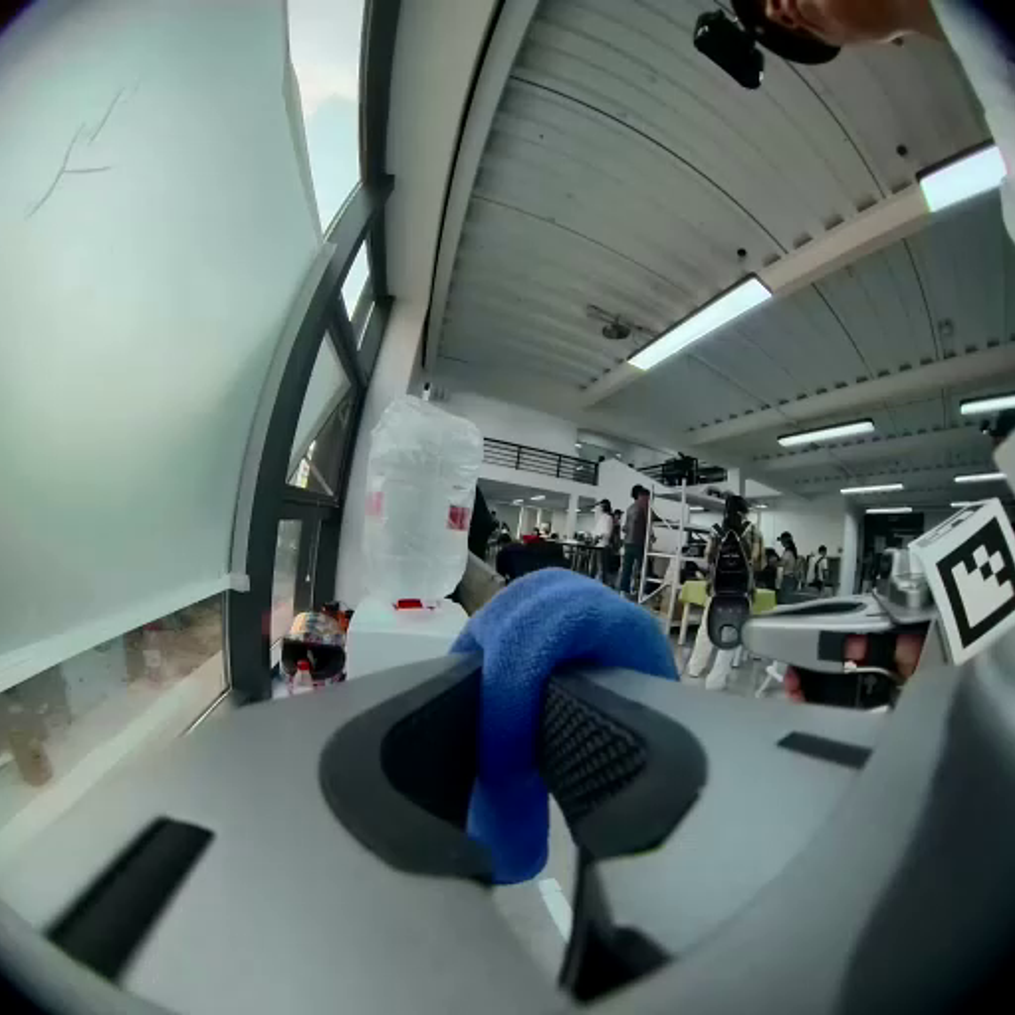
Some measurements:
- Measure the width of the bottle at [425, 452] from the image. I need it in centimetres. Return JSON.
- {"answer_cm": 23.1}
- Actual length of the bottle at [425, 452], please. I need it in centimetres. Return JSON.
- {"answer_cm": 40.4}
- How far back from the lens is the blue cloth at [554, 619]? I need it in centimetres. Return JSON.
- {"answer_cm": 9.2}
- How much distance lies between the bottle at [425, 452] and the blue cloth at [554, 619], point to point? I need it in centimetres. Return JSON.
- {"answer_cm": 55.4}
